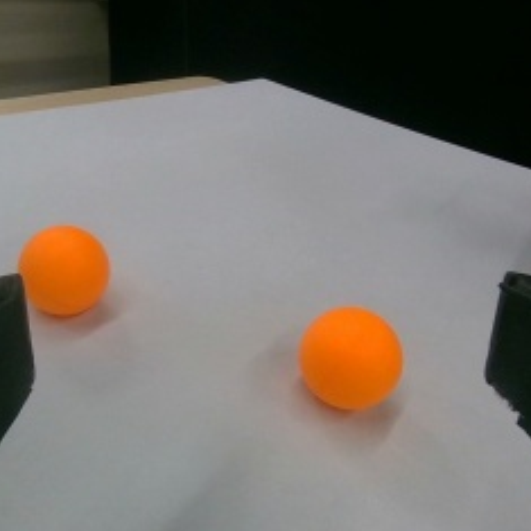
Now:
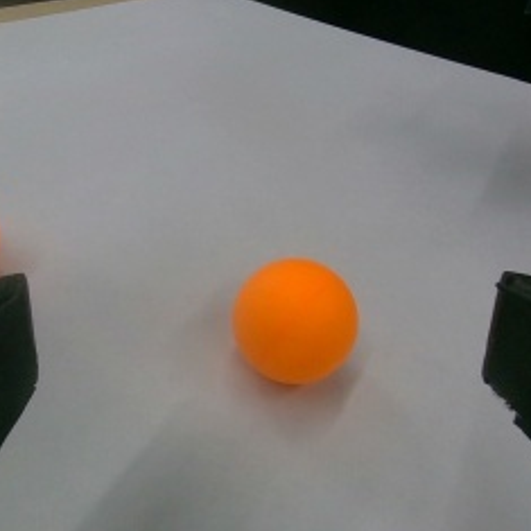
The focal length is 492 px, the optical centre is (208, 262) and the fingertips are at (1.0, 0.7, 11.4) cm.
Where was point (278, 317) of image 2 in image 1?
[339, 350]
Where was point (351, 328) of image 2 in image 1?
[397, 365]
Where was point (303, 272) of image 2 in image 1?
[358, 316]
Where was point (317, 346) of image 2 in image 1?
[368, 377]
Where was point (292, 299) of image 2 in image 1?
[350, 337]
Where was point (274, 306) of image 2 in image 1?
[335, 341]
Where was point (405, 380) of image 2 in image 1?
[441, 417]
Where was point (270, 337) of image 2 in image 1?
[329, 368]
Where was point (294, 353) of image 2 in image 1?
[351, 380]
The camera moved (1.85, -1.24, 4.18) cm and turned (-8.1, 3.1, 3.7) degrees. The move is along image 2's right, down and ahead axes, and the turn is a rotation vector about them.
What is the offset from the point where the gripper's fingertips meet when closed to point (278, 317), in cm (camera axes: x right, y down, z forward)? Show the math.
Match in image 1: (339, 350)
Lens distortion: small
Without the rotation = (339, 350) rotated by (8.1, -3.1, -3.7) degrees = (312, 271)
Disparity in y = 271 − 317 = -46 px
Pixels from centre = 271 − 262 = 9 px
Depth = (focal length × move down − pixels from centre × move ahead) ÷ disparity = (492 × (-1.24) − 9 × 4.18) ÷ (-46) = (-610.08 − 37.62) ÷ (-46) = -647.7 ÷ (-46) = 14.1 cm
Right of the camera = (x − centre x) × depth ÷ focal length = (278 − 208) × 14.1 ÷ 492 = 2.0 cm
Down from the camera = (y − centre y) × depth ÷ focal length = (317 − 262) × 14.1 ÷ 492 = 1.6 cm
From the fingertips = (right, down, depth) − fingertips = (2.0, 1.6, 14.1) − (1.0, 0.7, 11.4) = (1.0, 0.9, 2.7) cm
If I closed now, would that point be between the fingertips? no
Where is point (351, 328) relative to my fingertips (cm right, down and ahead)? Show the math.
Match in image 1: (397, 365)
Lens distortion: small
Without the rotation = (397, 365) rotated by (8.1, -3.1, -3.7) degrees = (368, 282)
Disparity in y = 282 − 328 = -46 px
Pixels from centre = 282 − 262 = 20 px
Depth = (focal length × move down − pixels from centre × move ahead) ÷ disparity = (492 × (-1.24) − 20 × 4.18) ÷ (-46) = (-610.08 − 83.6) ÷ (-46) = -693.68 ÷ (-46) = 15.1 cm
Right of the camera = (x − centre x) × depth ÷ focal length = (351 − 208) × 15.1 ÷ 492 = 4.4 cm
Down from the camera = (y − centre y) × depth ÷ focal length = (328 − 262) × 15.1 ÷ 492 = 2.0 cm
From the fingertips = (right, down, depth) − fingertips = (4.4, 2.0, 15.1) − (1.0, 0.7, 11.4) = (3.4, 1.3, 3.7) cm
If I closed now, would that point be between the fingertips? no
